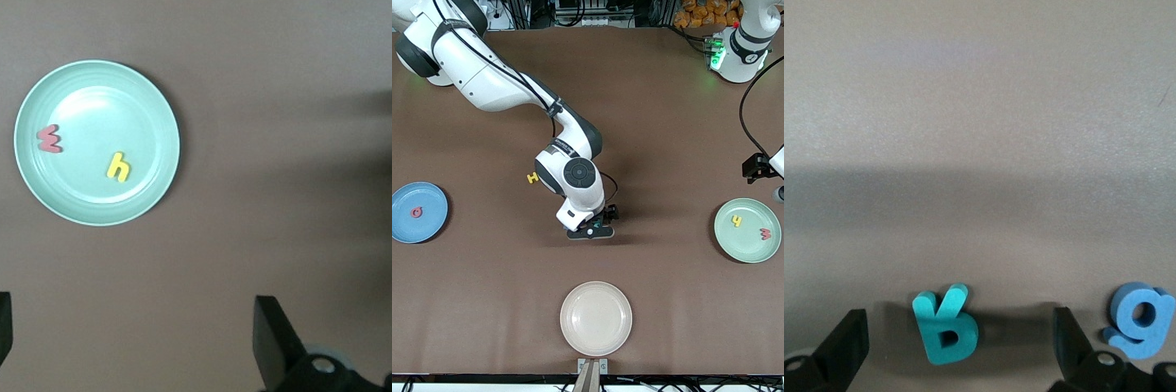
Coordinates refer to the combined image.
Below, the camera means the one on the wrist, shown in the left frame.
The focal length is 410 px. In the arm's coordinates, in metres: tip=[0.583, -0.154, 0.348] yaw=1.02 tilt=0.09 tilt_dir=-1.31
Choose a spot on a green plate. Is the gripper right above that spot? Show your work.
Green plate: pixel (154, 179)
Spot straight below the gripper: (168, 169)
Gap right in the image ≈ -0.018 m
Gap up in the image ≈ -0.015 m
Image right, in the arm's axes = (cos(yaw), sin(yaw)) = (cos(1.02), sin(1.02)) = (0.523, 0.852)
Image up, in the arm's axes = (-sin(yaw), cos(yaw)) = (-0.852, 0.523)
Move = gap right * image right + gap up * image up = -0.018 * (0.523, 0.852) + (-0.015) * (-0.852, 0.523) = (0.003, -0.023) m
Goal = tip + move = (0.583, -0.154) + (0.003, -0.023) = (0.586, -0.177) m
Length of the move = sqrt(0.003^2 + (-0.023)^2) = 0.023 m
Lined up (within 0.02 m)? 0.023 >= 0.02, so no
